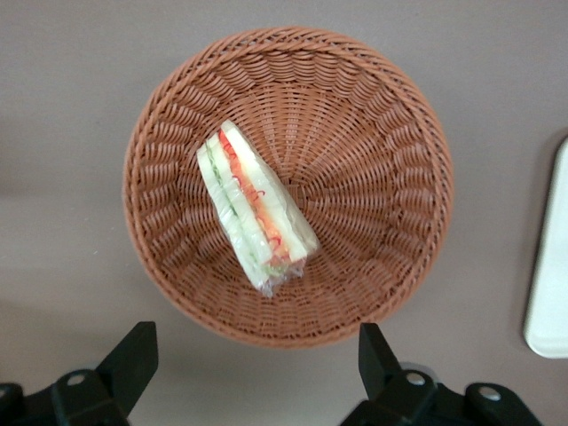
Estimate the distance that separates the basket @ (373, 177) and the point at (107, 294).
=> 31.8 cm
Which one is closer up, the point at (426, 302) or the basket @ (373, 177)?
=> the basket @ (373, 177)
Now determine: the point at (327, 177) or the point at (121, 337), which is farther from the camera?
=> the point at (121, 337)
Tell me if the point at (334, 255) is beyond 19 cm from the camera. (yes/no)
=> yes
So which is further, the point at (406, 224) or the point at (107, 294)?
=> the point at (107, 294)
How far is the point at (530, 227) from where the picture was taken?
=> 36.6 cm
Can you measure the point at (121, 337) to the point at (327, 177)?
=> 30.5 cm
